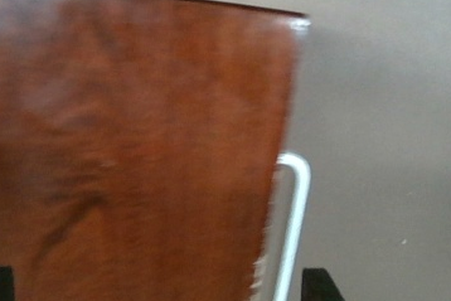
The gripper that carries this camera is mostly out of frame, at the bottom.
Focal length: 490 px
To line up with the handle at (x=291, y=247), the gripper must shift right.
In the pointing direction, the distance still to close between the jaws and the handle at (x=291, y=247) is 345 millimeters.
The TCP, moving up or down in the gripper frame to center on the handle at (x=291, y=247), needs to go 116 millimeters down.
